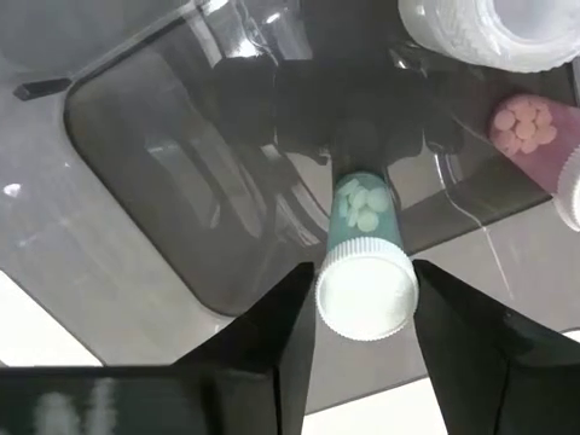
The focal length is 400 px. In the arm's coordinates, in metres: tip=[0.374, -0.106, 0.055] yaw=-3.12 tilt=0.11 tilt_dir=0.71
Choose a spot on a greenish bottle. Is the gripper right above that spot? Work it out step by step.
Greenish bottle: at (361, 261)
Going straight down, the gripper lands at: (370, 283)
Offset right in the image ≈ -0.003 m
Offset up in the image ≈ 0.015 m
Image right, in the arm's axes = (cos(yaw), sin(yaw)) = (cos(-3.12), sin(-3.12)) = (-1.000, -0.022)
Image up, in the arm's axes = (-sin(yaw), cos(yaw)) = (0.022, -1.000)
Move = offset right × image right + offset up × image up = -0.003 × (-1.000, -0.022) + 0.015 × (0.022, -1.000) = (0.003, -0.015) m
New position = tip + move = (0.374, -0.106) + (0.003, -0.015) = (0.377, -0.121) m
Distance to move = √(0.003² + (-0.015)²) = 0.015 m
Lined up (within 0.02 m)? 0.015 < 0.02, so yes
